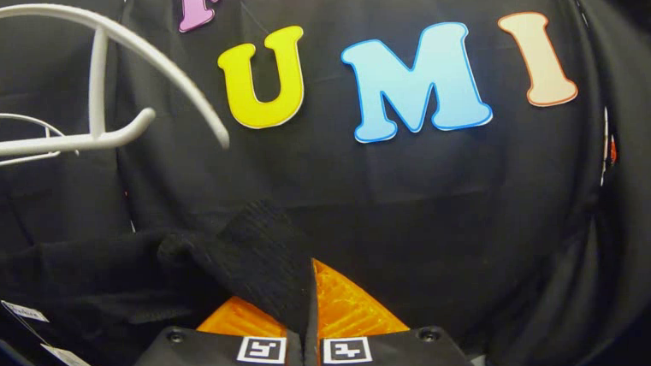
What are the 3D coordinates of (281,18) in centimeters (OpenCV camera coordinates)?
(-12.7, -55.5, 67.2)

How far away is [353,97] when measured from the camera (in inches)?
25.91

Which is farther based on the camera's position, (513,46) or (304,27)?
(304,27)

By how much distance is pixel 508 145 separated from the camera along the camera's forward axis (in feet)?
1.83

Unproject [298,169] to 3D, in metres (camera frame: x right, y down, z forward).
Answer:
(-0.071, -0.040, 0.729)

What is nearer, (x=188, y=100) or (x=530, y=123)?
(x=530, y=123)

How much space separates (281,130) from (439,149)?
1.370ft

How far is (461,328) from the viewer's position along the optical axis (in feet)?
2.20

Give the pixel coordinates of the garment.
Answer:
(257, 250)

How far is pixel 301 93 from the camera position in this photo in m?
0.70

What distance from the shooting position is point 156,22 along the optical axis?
792mm

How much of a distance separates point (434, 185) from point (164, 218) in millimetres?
877

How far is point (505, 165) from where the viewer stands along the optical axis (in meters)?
0.57

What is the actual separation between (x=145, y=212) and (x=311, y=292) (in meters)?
1.01

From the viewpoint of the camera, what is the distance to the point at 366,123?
2.167 feet

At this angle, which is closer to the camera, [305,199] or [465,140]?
[465,140]

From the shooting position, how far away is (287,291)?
10.7 cm

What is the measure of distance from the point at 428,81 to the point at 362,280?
61.6 centimetres
